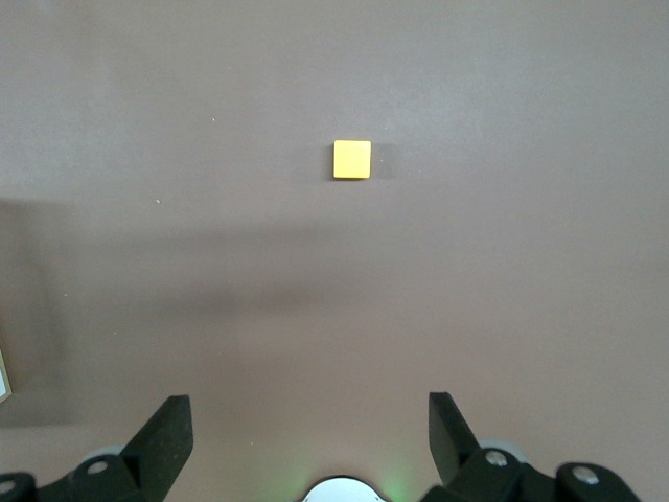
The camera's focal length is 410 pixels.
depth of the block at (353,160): 55.6 centimeters.
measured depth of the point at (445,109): 57.9 centimeters.
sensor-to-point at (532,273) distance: 62.3 centimeters.
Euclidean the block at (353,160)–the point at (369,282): 19.3 centimeters.
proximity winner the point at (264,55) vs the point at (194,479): The point at (264,55).
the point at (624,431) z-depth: 67.1 centimeters.
